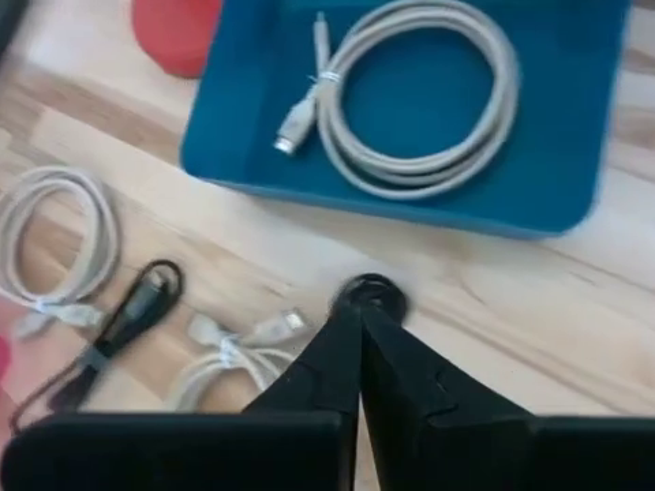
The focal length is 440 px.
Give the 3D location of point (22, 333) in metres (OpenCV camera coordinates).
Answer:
(-0.285, 0.082, 0.404)

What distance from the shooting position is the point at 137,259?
0.387 meters

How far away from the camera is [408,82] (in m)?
0.330

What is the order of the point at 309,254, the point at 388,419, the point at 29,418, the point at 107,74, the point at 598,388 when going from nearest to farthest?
the point at 388,419 < the point at 598,388 < the point at 309,254 < the point at 29,418 < the point at 107,74

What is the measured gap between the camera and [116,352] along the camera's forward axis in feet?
1.211

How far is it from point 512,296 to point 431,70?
17.1 centimetres

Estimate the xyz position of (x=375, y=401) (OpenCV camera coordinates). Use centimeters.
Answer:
(0.9, 2.9, 8.3)

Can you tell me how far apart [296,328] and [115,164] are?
251mm

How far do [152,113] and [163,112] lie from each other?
0.013m

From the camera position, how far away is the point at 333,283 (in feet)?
1.063

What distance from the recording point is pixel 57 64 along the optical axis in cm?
47.0

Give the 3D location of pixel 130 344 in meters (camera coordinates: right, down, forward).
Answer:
(-0.168, 0.084, 0.372)

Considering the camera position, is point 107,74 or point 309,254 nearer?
point 309,254

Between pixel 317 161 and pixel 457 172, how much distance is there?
108 mm

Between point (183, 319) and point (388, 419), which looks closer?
point (388, 419)

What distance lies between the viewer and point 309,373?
0.069 metres

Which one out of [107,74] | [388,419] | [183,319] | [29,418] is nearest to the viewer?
[388,419]

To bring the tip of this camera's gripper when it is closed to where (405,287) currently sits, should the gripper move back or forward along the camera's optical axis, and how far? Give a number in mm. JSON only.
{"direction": "forward", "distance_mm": 197}

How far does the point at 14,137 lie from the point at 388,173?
424 mm

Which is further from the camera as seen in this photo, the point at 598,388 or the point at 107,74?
the point at 107,74

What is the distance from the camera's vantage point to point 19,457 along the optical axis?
1.34 inches

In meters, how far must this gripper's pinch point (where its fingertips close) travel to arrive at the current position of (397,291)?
0.189

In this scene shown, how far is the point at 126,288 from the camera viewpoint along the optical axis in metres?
0.385

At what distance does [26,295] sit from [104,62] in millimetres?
244

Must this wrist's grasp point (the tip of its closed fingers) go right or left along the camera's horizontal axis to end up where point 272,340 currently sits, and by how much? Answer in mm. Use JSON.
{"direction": "left", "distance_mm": 48}

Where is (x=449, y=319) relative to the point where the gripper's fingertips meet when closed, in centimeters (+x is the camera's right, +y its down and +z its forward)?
(7.2, 3.0, 18.4)

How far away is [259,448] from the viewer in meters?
0.034
